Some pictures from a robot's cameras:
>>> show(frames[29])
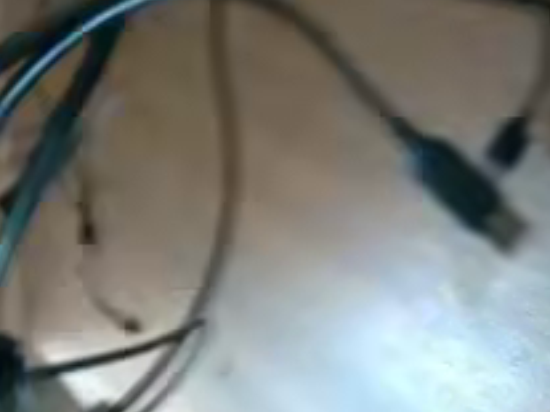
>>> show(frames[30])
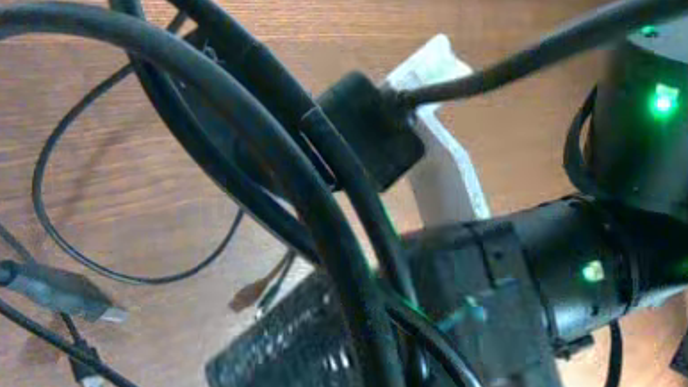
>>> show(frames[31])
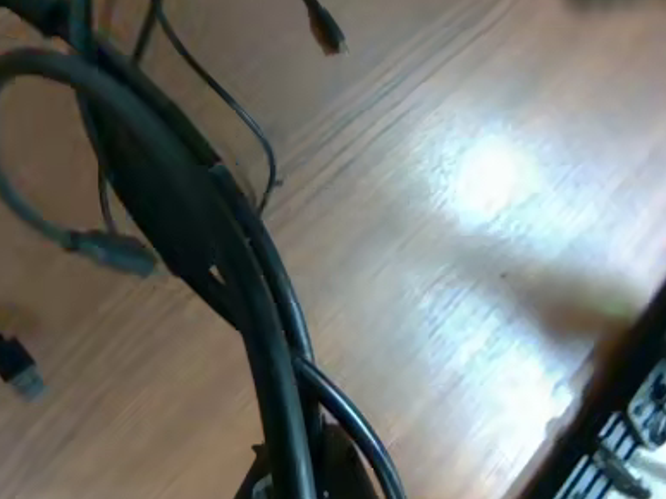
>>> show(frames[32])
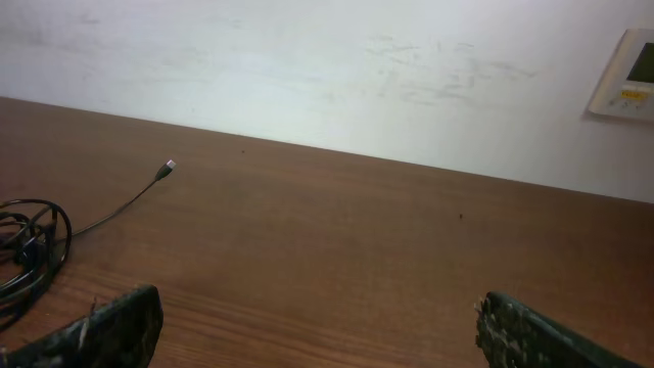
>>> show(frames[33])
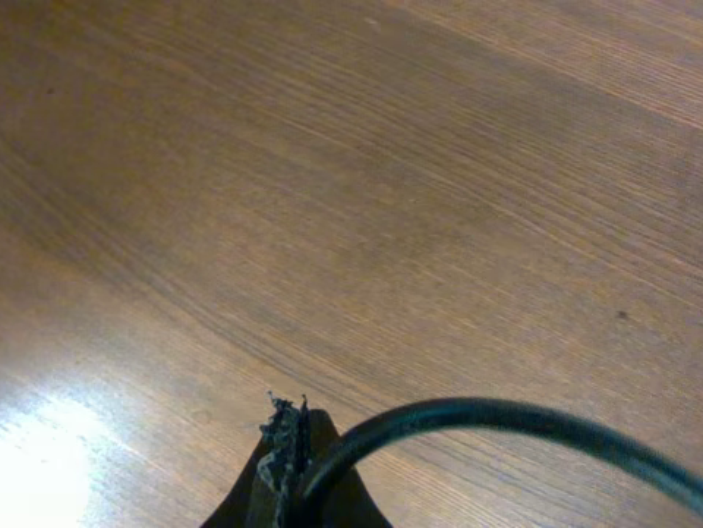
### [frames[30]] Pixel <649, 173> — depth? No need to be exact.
19 centimetres

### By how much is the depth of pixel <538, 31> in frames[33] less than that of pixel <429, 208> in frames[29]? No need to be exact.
6 centimetres

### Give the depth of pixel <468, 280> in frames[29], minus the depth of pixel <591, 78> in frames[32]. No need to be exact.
-13 centimetres

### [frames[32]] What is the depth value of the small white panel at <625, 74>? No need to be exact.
50 centimetres

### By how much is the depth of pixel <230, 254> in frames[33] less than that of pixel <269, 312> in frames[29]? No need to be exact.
20 centimetres

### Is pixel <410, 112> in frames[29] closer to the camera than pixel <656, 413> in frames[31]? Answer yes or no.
yes

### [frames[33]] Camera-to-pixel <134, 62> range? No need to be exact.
36 centimetres

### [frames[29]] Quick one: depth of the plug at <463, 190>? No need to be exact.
38 centimetres

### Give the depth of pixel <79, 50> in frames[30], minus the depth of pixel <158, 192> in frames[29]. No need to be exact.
-29 centimetres

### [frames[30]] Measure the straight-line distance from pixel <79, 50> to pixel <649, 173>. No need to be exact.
32 centimetres

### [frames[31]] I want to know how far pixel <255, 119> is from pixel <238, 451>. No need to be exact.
20 centimetres

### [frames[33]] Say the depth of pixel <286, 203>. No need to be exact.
34 centimetres

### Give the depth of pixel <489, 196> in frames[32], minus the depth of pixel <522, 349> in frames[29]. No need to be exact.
17 centimetres

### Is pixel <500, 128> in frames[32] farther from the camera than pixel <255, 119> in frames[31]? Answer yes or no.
yes

